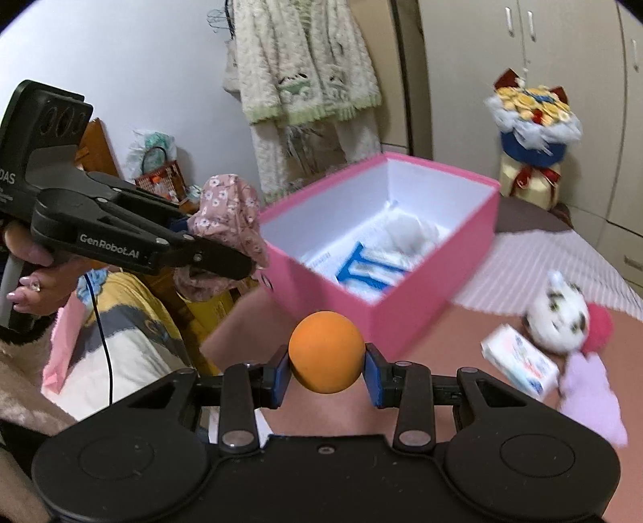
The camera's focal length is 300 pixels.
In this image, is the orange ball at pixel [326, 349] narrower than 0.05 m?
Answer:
yes
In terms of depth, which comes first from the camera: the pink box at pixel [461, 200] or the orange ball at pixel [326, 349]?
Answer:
the orange ball
